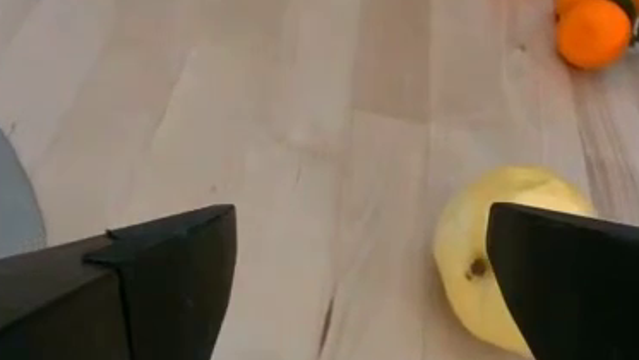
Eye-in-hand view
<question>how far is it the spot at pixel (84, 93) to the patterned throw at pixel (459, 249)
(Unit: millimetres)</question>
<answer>I can't answer that: there isn't a patterned throw in the photo.</answer>
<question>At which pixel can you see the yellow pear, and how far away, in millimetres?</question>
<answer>(465, 239), 239 mm</answer>
